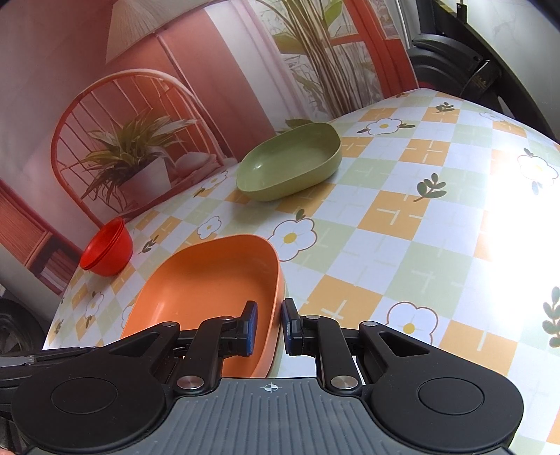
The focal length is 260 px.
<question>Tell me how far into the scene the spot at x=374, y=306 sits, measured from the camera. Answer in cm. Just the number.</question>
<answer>18</answer>
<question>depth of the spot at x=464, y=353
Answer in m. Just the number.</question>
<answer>0.12</answer>
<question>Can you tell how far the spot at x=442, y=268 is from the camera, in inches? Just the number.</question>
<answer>7</answer>
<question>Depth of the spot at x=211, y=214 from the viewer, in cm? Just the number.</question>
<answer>39</answer>
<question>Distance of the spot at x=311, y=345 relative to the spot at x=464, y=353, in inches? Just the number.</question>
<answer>5</answer>
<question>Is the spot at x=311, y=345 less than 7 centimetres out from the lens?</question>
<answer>no</answer>
